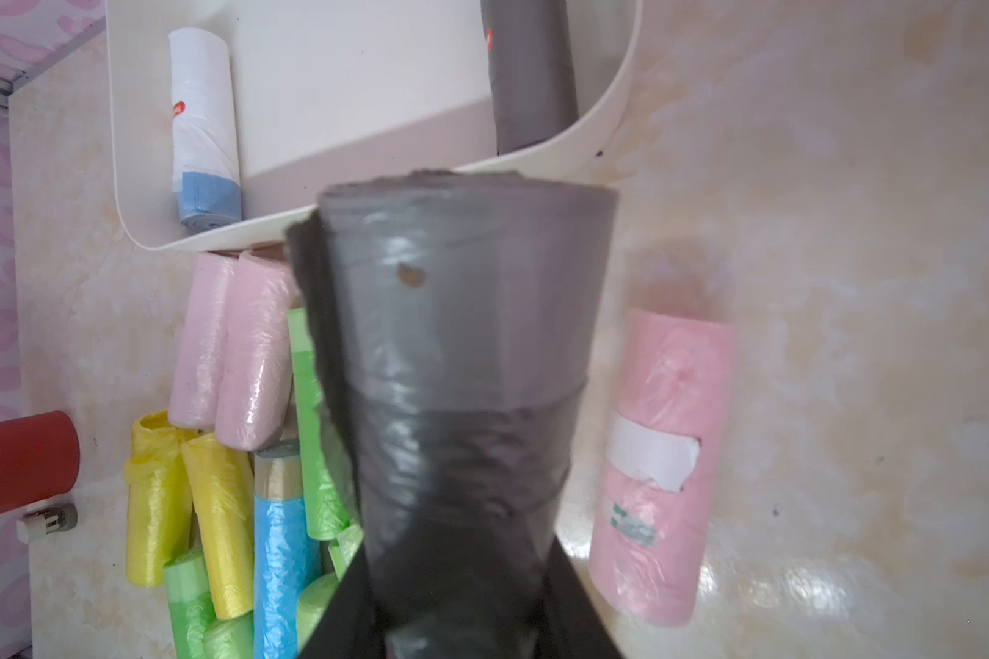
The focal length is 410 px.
Operator: To make the yellow roll located at (220, 469) bump the pink roll located at (680, 352) by a sideways shove, should the shove go leftward or rightward, as the camera sees it?
Robot: rightward
Operator: Explaining to a person looking back at the camera: is the yellow roll located at (220, 469) on their left or right relative to the pink roll located at (680, 352)?
Robot: right
Operator: Would the yellow roll located at (220, 469) need a longer hook than the pink roll located at (680, 352) to pull it in to the camera?
Robot: yes
Operator: Were the two exactly the same model, which would appear bigger in this gripper's view, the pink roll located at (680, 352) or the yellow roll located at (220, 469)?
Robot: the pink roll
